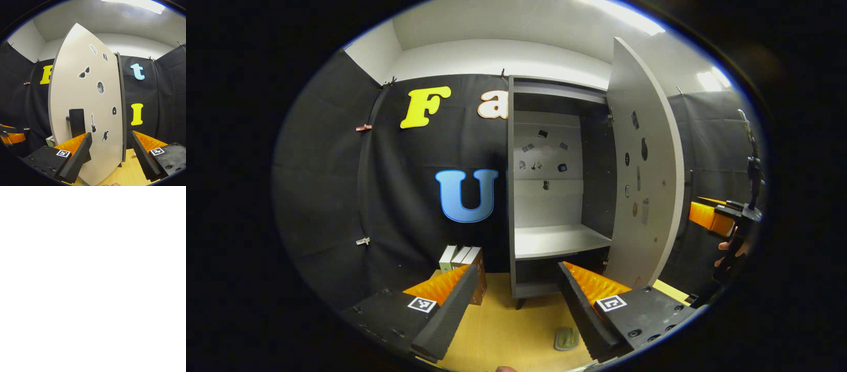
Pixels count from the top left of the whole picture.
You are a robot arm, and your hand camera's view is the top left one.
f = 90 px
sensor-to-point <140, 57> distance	100.9 centimeters
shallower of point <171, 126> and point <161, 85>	point <171, 126>
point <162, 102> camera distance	78.3 centimeters
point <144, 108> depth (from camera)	89.3 centimeters
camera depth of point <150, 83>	92.6 centimeters
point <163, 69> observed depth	76.4 centimeters
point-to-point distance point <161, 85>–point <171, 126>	64.9 centimeters
